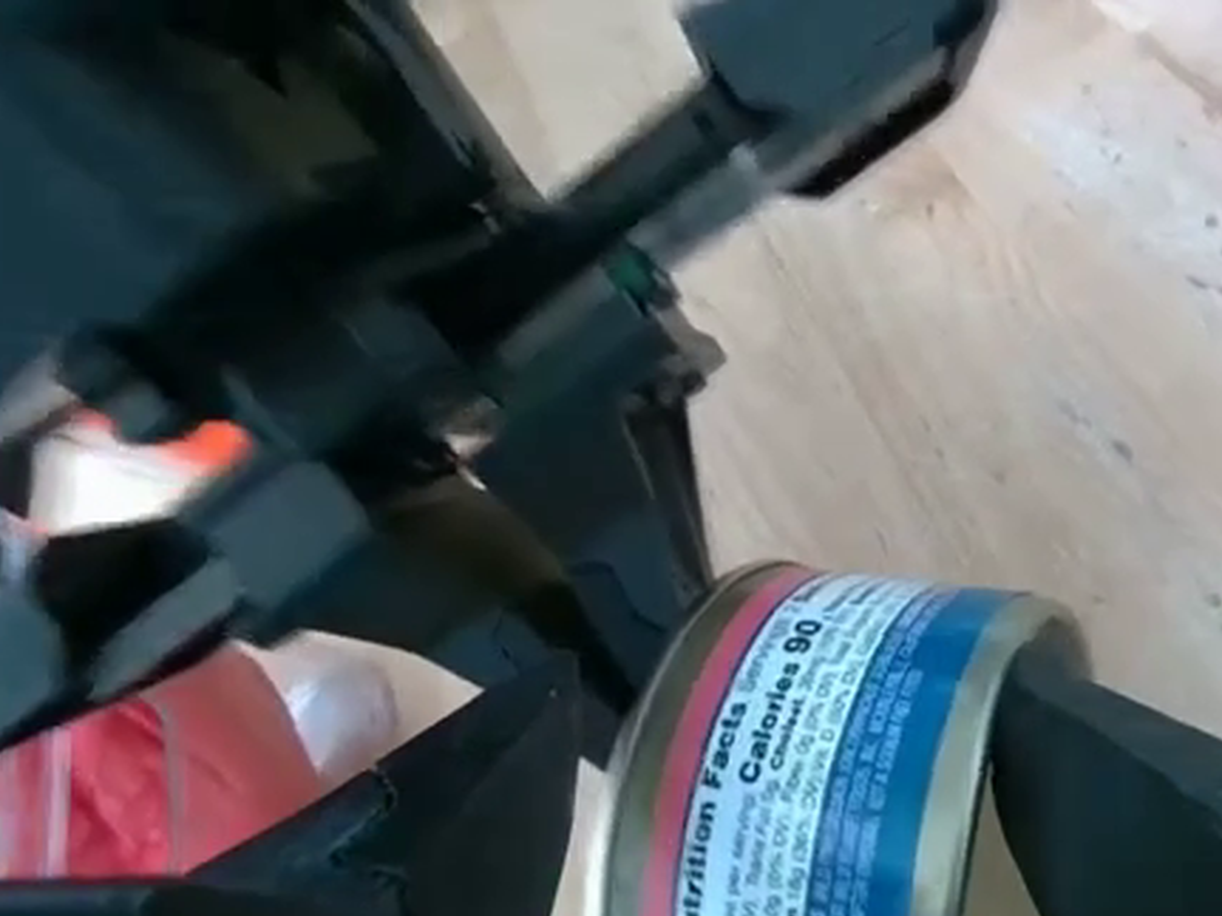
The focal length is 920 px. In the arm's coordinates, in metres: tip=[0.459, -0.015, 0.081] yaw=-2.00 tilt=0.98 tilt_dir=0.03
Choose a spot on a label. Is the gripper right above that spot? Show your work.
Label: at (775, 767)
Spot straight below the gripper: (775, 680)
Error right in the image ≈ 0.001 m
Error up in the image ≈ -0.012 m
Image right, in the arm's axes = (cos(yaw), sin(yaw)) = (cos(-2.00), sin(-2.00)) = (-0.416, -0.909)
Image up, in the arm's axes = (-sin(yaw), cos(yaw)) = (0.909, -0.416)
Move = error right × image right + error up × image up = 0.001 × (-0.416, -0.909) + (-0.012) × (0.909, -0.416) = (-0.011, 0.004) m
Target = tip + move = (0.459, -0.015) + (-0.011, 0.004) = (0.448, -0.011) m
Length of the move = √((-0.011)² + 0.004²) = 0.012 m
Lined up (within 0.02 m)? 0.012 < 0.02, so yes
